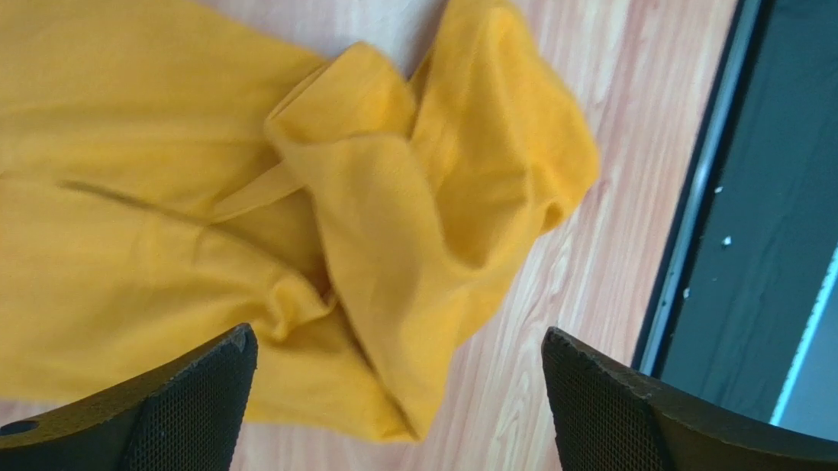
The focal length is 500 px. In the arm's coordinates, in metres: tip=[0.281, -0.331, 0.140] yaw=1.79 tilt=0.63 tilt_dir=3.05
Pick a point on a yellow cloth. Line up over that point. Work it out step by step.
Yellow cloth: pixel (181, 182)
Spot straight below the gripper: (354, 257)
Offset right in the image ≈ -0.080 m
Offset up in the image ≈ 0.035 m
Image right, in the arm's axes = (cos(yaw), sin(yaw)) = (cos(1.79), sin(1.79)) = (-0.217, 0.976)
Image up, in the arm's axes = (-sin(yaw), cos(yaw)) = (-0.976, -0.217)
Move = offset right × image right + offset up × image up = -0.080 × (-0.217, 0.976) + 0.035 × (-0.976, -0.217) = (-0.017, -0.086) m
Target = tip + move = (0.281, -0.331) + (-0.017, -0.086) = (0.264, -0.417) m
Distance to move = √((-0.017)² + (-0.086)²) = 0.088 m
Lined up to begin with (within 0.02 m)? 0.088 ≥ 0.02, so no
